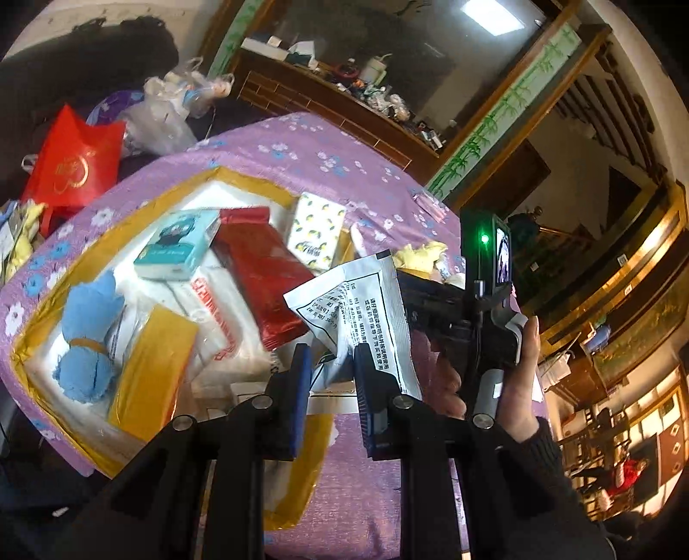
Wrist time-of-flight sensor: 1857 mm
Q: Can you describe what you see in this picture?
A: Your gripper holds a white printed packet above a table with a purple floral cloth and a tray of assorted packets, while a hand holds another device on the right.
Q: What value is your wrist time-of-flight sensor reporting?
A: My wrist time-of-flight sensor is reporting 1857 mm.
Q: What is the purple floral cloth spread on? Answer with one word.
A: Table
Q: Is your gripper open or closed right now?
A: Partly open, holding something
Q: What's the depth of the white printed packet located at (x=362, y=310) in this frame in metres?
A: 0.141 m
